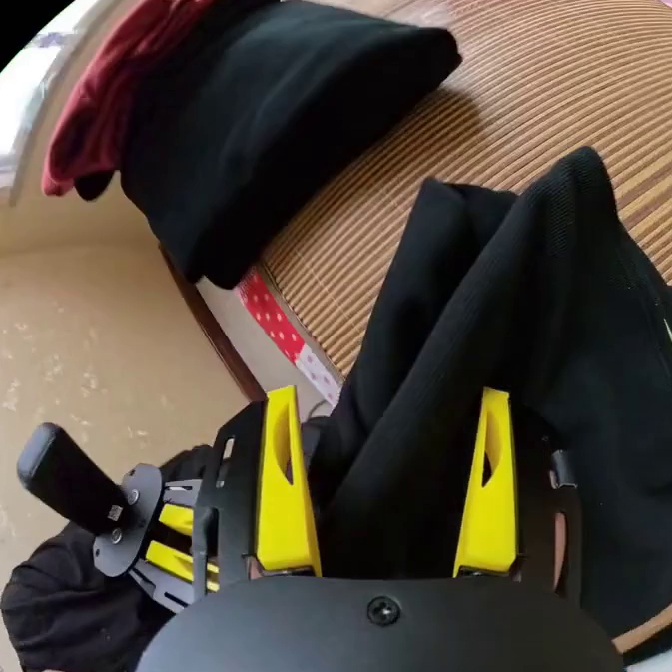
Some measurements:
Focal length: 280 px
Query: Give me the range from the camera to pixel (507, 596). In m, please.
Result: 0.031
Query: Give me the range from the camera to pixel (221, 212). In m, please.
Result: 0.274
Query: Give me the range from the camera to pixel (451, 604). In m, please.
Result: 0.032
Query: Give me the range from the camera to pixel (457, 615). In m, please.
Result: 0.030
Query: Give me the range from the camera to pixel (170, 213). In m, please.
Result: 0.316
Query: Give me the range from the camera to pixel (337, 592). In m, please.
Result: 0.039
